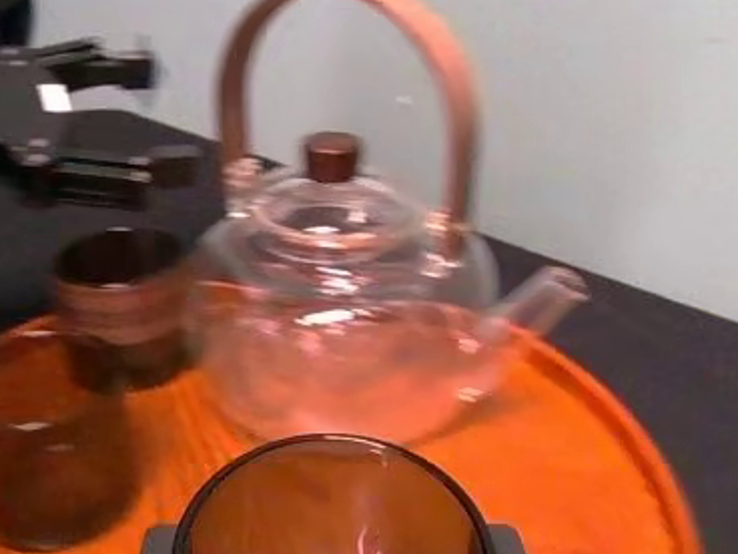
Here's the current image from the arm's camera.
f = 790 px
3D dist the point at column 317, row 45 to the point at column 49, row 548	45.7 centimetres.
camera range to the point at column 586, row 388	37.8 centimetres.
distance from camera to the point at column 49, row 69	38.1 centimetres.
the point at column 317, row 45 camera distance	63.4 centimetres.
the point at column 347, row 548 to the point at column 586, row 388 straight line	21.1 centimetres.
camera-to-point at column 347, row 548 distance	19.6 centimetres.
true distance the point at column 89, row 185 to the point at column 31, row 167	2.6 centimetres.
